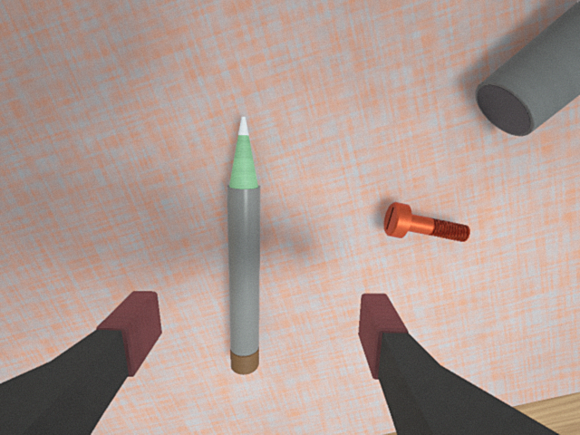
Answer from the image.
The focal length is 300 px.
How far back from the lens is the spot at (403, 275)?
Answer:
14.7 cm
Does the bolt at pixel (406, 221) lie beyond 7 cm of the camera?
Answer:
Yes
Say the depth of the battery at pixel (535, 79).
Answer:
10.1 cm
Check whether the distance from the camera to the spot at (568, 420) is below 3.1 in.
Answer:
No
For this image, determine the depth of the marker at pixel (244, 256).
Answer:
13.0 cm
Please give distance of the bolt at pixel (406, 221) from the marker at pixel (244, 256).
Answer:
6.9 cm
